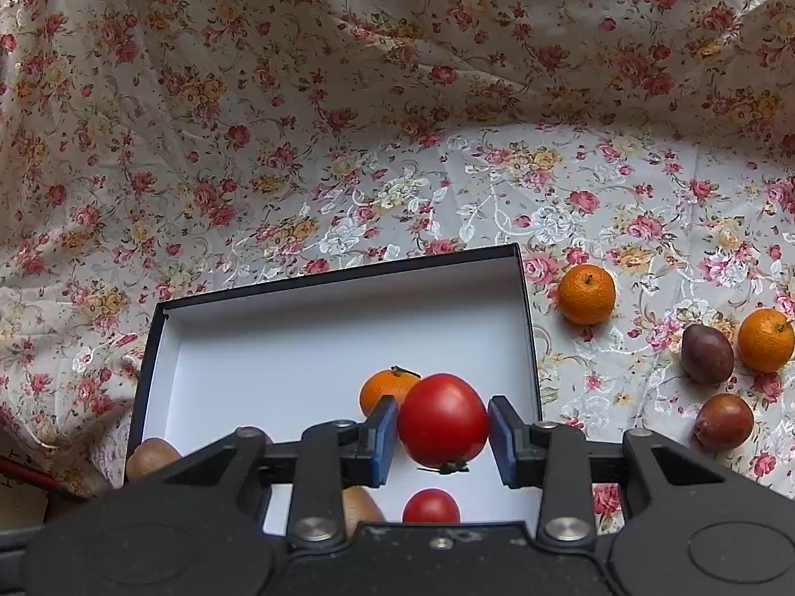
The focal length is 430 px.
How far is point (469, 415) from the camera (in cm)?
11.8
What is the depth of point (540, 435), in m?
0.095
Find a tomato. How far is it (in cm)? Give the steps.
Pixel: (443, 425)
Edge pixels: (409, 392), (476, 455)
Size in the image = sqrt((476 - 409)**2 + (455 - 392)**2) = 92 px
True size ~ 2.7 cm
Distance = focal length * true size / size in the image = 430 * 2.7 / 92 = 12.6 cm
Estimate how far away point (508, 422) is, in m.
0.107
